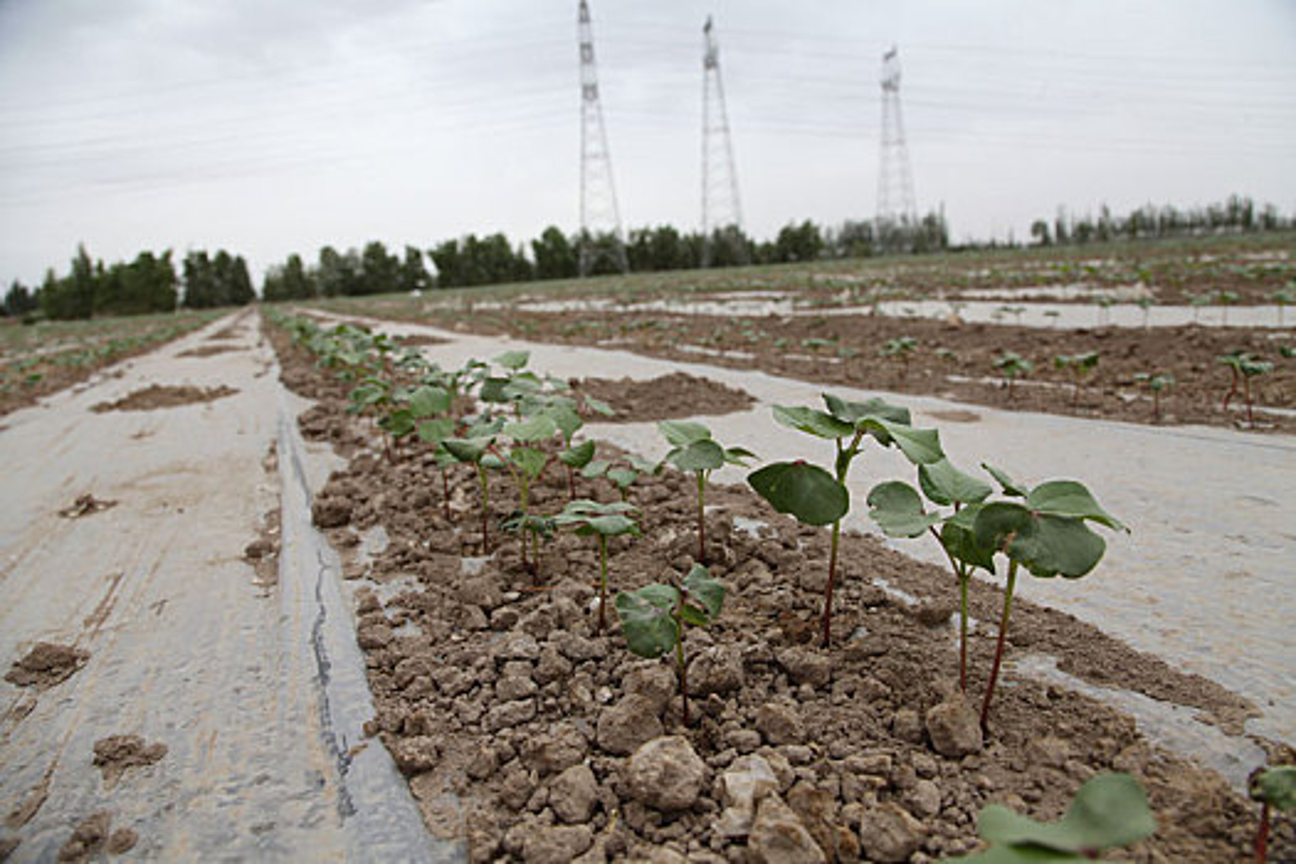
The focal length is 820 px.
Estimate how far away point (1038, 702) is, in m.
0.501
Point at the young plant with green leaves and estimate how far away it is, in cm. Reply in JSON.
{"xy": [1038, 541], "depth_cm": 42.9}
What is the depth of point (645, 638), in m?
0.478
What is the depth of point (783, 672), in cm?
54.5
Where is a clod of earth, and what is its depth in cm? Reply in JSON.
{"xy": [164, 398], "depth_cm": 164.6}
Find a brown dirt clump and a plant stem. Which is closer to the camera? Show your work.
Brown dirt clump: pixel (660, 398), depth ≈ 134.0 cm
Plant stem: pixel (998, 650), depth ≈ 47.5 cm
Depths: 47.5 < 134.0
Closer: plant stem
